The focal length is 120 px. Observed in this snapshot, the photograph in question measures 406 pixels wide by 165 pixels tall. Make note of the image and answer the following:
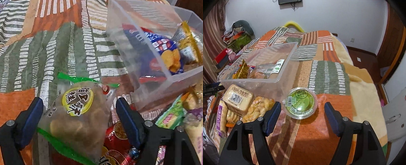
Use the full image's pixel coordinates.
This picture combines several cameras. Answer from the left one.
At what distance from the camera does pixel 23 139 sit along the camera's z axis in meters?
0.06

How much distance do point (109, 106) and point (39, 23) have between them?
0.33 metres

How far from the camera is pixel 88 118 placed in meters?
0.10

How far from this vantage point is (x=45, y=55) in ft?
0.52

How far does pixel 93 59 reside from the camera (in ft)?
0.61

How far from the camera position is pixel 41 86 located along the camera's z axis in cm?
13.3

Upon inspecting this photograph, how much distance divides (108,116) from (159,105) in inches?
3.09

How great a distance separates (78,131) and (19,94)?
0.374ft

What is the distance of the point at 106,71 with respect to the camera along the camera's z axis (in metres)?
0.18

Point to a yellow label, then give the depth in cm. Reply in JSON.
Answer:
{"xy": [77, 101], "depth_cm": 10.4}

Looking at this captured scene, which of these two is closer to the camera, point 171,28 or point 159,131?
point 159,131

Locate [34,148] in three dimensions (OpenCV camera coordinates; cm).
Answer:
(-6.8, 7.6, 10.3)

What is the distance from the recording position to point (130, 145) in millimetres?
114

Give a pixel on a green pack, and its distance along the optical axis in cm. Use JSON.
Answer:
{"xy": [171, 115], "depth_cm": 11.8}

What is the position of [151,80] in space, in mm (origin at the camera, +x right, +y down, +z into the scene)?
(51, 0, 114)

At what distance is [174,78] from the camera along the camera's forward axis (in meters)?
0.09

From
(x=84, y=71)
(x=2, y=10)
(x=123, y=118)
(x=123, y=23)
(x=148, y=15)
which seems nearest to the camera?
(x=123, y=118)

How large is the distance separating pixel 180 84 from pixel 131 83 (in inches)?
2.77

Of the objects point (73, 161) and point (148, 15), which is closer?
point (73, 161)

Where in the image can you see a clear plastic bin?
[183,76]

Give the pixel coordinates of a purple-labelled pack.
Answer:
(201, 137)
